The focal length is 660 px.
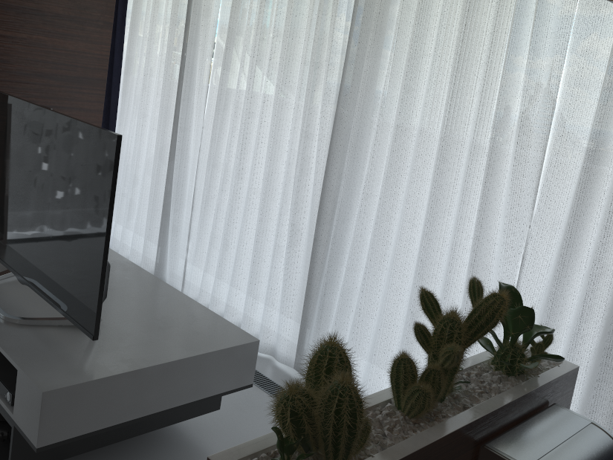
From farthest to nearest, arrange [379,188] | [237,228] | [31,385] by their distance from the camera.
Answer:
1. [237,228]
2. [379,188]
3. [31,385]

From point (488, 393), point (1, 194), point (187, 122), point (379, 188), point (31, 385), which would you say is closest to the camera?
point (488, 393)

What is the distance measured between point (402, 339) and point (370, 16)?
150 centimetres

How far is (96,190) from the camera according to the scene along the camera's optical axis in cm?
220

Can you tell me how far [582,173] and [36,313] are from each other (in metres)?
2.11

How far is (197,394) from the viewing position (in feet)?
8.28

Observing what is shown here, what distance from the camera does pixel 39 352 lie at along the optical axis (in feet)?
7.55

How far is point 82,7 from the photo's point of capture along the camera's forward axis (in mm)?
3203

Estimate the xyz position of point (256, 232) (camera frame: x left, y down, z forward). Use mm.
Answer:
(275, 14, 3658)

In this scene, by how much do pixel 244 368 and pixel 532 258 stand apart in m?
1.20

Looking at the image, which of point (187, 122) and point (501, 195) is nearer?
point (501, 195)

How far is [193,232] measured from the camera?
4159 mm

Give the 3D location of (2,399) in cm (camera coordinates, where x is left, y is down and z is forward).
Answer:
(103, 57, 231)

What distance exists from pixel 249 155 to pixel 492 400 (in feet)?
8.36

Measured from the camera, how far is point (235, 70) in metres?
3.79

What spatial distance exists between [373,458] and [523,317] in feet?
1.94

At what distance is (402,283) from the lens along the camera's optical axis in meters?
3.01

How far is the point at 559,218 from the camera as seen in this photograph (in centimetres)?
248

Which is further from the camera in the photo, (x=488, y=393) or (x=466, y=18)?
(x=466, y=18)

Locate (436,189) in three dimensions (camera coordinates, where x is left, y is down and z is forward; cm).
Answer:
(-55, -17, 277)

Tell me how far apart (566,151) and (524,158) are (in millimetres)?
166

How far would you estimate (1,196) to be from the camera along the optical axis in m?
2.79

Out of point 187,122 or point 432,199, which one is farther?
point 187,122
